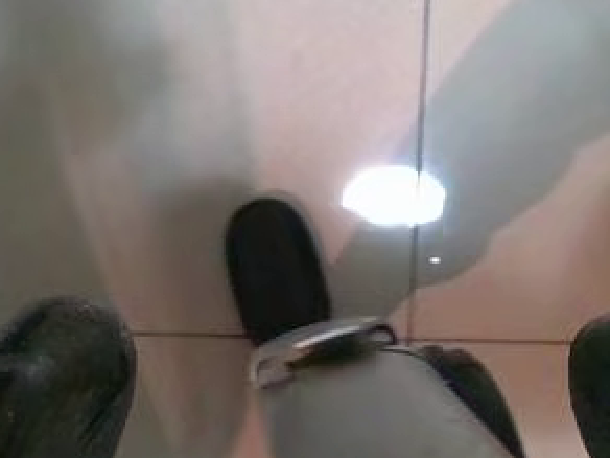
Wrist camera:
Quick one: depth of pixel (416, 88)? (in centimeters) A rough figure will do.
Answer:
63 centimeters
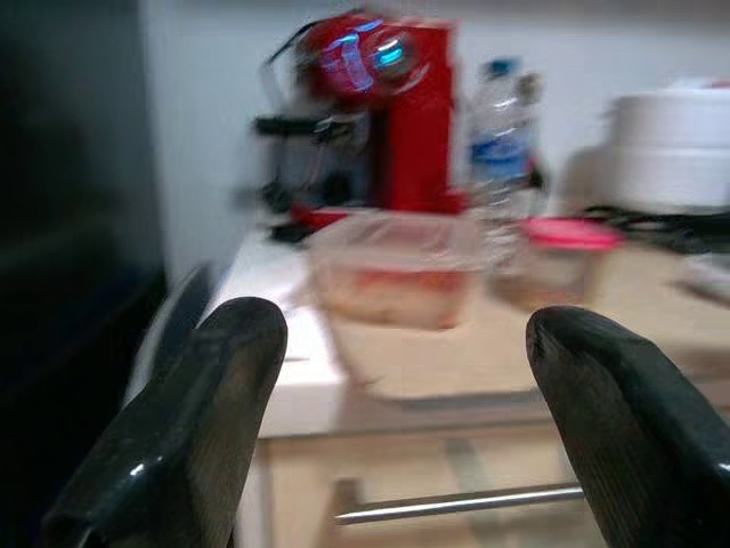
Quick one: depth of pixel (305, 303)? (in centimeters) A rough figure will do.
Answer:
38 centimeters
